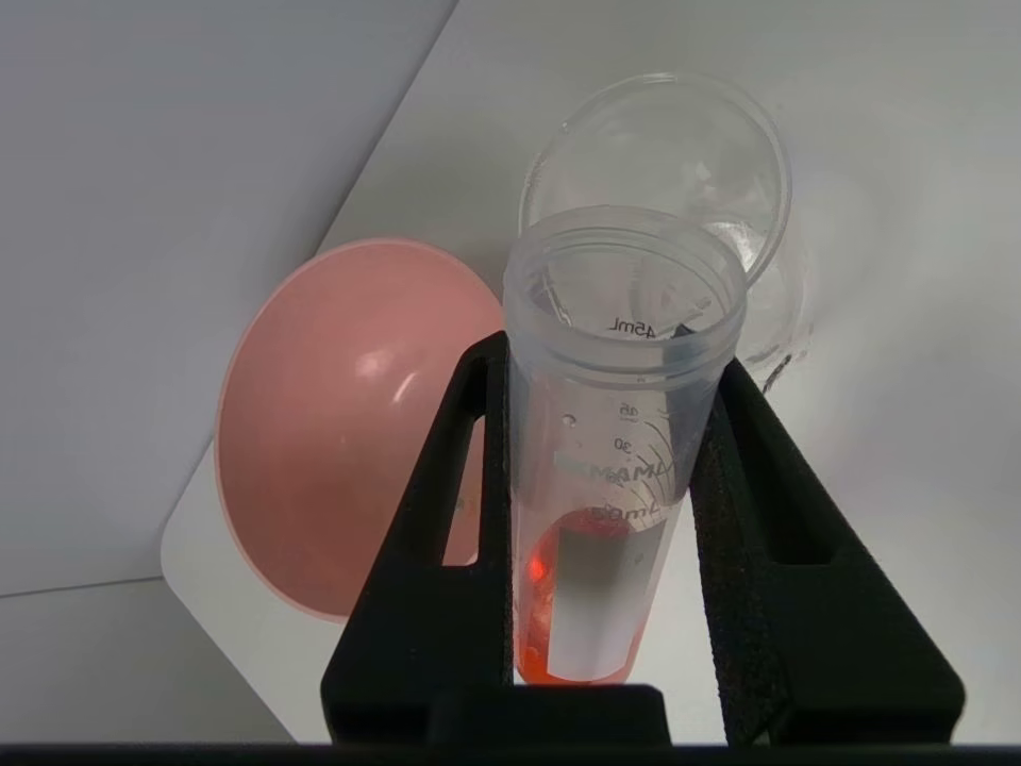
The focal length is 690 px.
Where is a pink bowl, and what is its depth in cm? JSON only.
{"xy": [368, 322], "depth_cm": 31.5}
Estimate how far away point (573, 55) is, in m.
0.343
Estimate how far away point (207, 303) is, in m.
0.353
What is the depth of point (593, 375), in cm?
9.5
